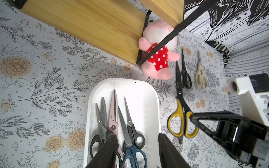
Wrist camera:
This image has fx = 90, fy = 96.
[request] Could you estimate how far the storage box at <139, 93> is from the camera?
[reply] 281 mm
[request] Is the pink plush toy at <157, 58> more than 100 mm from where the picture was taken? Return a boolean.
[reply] true
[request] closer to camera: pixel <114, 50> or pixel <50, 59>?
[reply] pixel <50, 59>
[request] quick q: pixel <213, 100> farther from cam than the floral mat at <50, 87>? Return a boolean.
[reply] true
